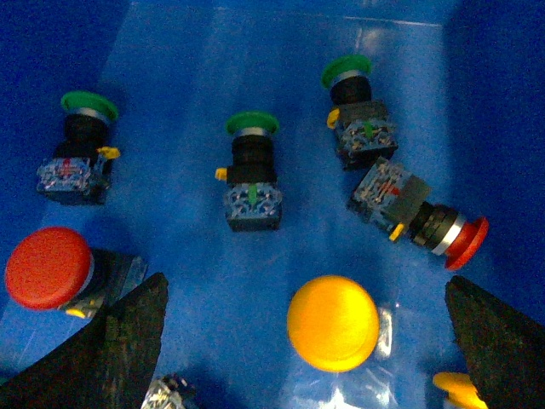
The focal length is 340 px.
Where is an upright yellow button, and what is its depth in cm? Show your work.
Position in the image: (332, 322)
Edges: (299, 289), (367, 358)
Span in the image = √((367 − 299)² + (358 − 289)²) = 97 px
Physical span ≈ 4.1 cm
Distance = focal length × physical span ÷ span in the image = 340 × 4.1 ÷ 97 = 14.4 cm
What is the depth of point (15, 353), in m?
0.194
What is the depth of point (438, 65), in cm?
27.8
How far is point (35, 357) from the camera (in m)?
0.194
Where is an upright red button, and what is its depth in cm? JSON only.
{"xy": [47, 267], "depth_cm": 15.7}
